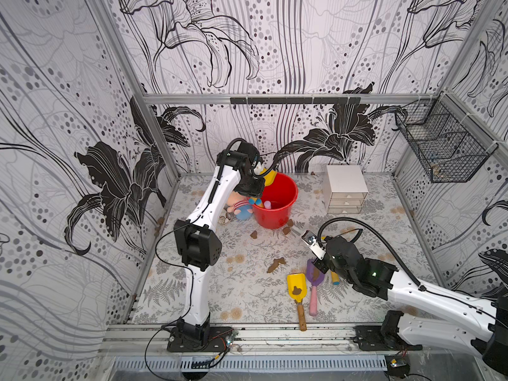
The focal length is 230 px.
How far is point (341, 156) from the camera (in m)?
1.193
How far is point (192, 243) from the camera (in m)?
0.576
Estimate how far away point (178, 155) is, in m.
1.176
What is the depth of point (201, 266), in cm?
57.6
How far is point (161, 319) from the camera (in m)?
0.800
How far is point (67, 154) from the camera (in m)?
0.615
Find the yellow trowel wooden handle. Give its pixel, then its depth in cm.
(297, 283), 86.3 cm
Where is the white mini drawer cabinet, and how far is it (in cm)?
(346, 190), 97.3 cm
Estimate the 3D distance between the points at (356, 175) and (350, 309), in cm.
54.1
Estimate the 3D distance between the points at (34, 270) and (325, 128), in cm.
107.7
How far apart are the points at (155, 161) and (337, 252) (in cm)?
92.7
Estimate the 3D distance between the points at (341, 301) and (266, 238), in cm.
37.2
